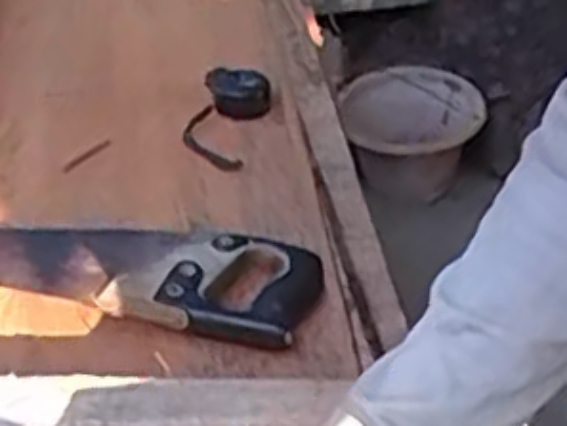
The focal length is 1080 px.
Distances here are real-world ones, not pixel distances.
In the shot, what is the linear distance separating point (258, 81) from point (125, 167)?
0.558 feet

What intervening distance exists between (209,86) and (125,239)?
0.271 m

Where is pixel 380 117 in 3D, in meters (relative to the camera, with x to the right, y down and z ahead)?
(0.173, -0.169, 1.925)

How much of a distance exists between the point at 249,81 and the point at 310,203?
197 mm

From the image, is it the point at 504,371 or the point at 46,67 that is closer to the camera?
the point at 504,371

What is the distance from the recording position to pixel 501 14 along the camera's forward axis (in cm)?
183.8

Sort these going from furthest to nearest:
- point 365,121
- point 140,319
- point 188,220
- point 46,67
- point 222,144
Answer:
point 365,121
point 46,67
point 222,144
point 188,220
point 140,319

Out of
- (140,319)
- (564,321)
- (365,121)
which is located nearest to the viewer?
(564,321)

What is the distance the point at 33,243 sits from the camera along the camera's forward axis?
843 mm

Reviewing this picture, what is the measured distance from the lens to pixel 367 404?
464 mm

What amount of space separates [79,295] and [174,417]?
21.6 cm

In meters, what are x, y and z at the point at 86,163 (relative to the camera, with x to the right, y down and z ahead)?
(-0.190, -0.048, 1.040)

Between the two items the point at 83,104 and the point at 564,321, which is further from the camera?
the point at 83,104

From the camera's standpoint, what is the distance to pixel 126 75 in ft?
3.918

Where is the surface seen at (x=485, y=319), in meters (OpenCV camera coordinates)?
(0.085, 0.045, 0.456)

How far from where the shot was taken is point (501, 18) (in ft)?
6.036

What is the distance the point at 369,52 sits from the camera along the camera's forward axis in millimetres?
2461

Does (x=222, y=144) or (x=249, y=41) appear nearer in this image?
(x=222, y=144)

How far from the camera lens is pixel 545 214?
1.514 feet

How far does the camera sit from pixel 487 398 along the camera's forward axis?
0.463m

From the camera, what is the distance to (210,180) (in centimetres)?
100.2

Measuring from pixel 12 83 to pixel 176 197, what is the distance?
264mm

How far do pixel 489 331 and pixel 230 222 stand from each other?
1.680 feet
